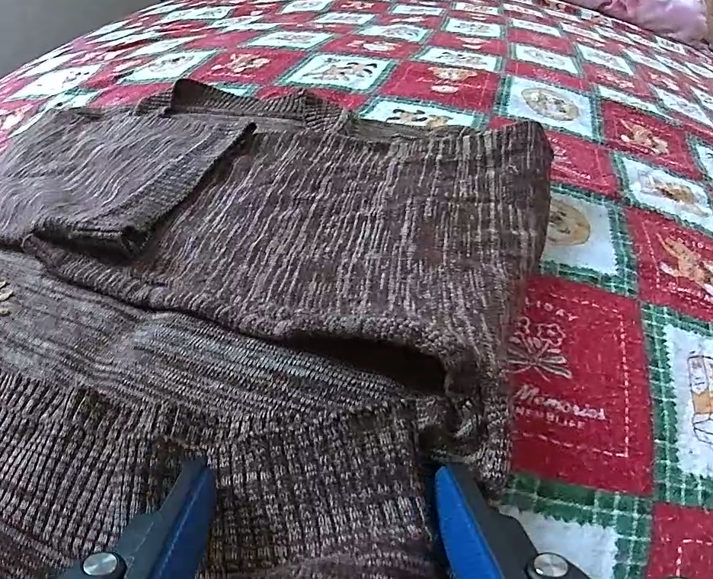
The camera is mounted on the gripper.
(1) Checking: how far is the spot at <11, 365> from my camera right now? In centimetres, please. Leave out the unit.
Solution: 16
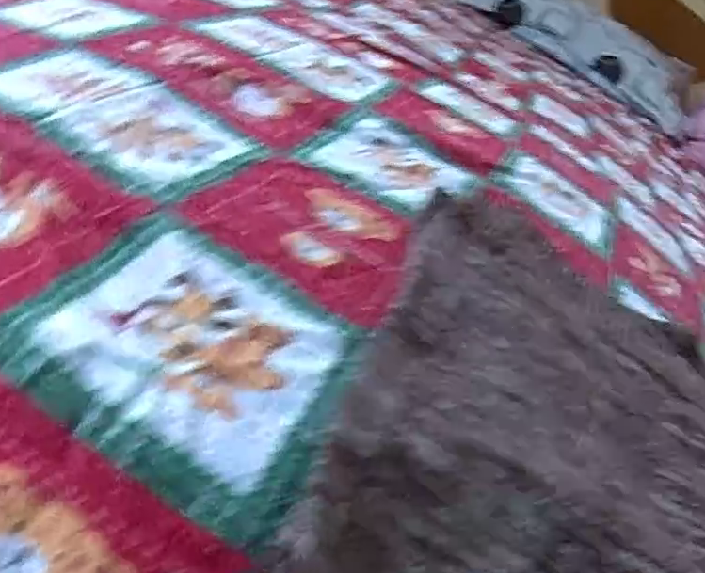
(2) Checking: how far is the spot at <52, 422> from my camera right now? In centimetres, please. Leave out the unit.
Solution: 12
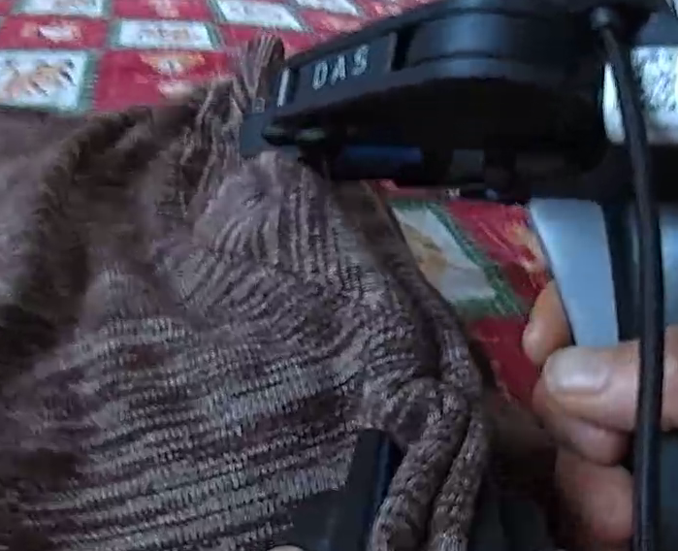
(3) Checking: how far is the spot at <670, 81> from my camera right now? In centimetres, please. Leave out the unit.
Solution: 9
